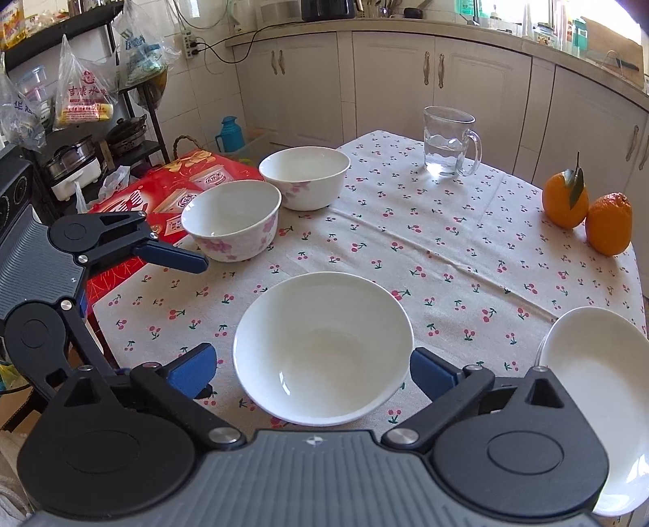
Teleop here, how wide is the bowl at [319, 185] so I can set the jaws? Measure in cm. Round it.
Around 9cm, I'd say.
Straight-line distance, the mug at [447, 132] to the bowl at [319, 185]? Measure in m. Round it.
Estimated: 0.22m.
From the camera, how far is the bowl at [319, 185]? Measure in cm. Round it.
32cm, roughly.
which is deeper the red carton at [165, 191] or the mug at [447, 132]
The red carton, I'd say.
